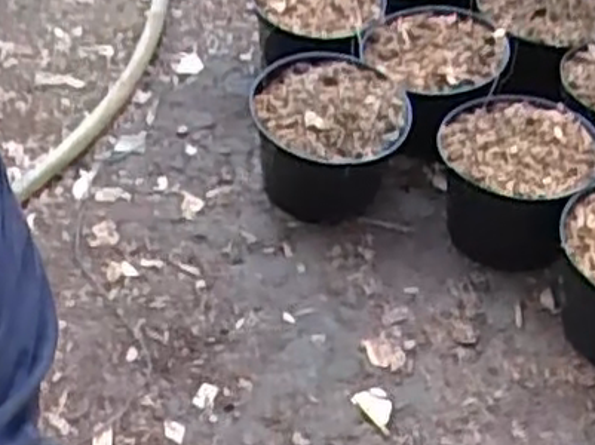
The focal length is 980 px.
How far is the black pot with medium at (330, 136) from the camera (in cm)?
96.7
